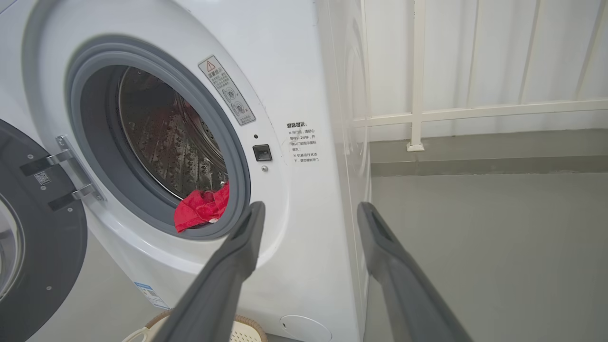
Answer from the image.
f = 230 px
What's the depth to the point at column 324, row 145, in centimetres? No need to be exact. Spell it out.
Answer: twenty-four centimetres
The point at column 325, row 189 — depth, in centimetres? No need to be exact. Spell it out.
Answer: twenty-six centimetres
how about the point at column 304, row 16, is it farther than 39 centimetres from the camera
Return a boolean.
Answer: false
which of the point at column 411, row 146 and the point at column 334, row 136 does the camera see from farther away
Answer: the point at column 411, row 146
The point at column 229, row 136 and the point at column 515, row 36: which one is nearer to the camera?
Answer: the point at column 229, row 136
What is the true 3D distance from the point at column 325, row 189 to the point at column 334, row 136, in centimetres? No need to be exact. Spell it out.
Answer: six centimetres
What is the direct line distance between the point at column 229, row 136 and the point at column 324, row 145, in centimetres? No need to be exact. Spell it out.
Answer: twelve centimetres
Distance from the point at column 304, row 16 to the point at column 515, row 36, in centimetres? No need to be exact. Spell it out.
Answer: ninety-six centimetres
